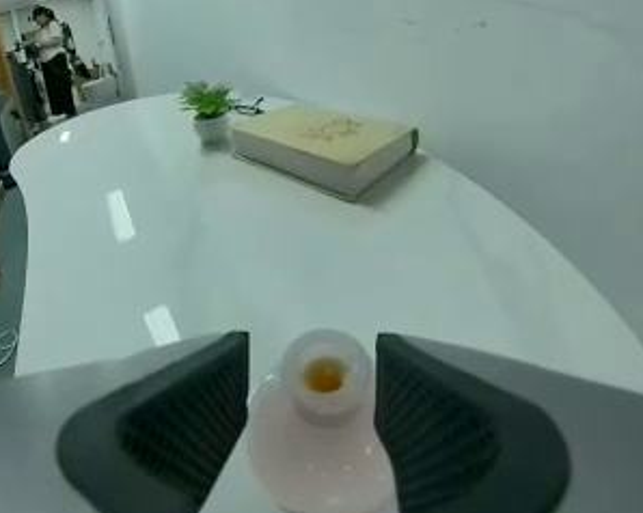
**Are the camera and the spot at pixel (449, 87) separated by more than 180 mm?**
Yes.

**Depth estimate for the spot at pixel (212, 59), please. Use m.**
0.923

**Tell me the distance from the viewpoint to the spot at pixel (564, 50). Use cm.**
24.3

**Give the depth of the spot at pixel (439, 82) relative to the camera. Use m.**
0.376

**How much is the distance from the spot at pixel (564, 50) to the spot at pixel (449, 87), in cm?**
15.0

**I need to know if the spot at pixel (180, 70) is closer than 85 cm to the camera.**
No.

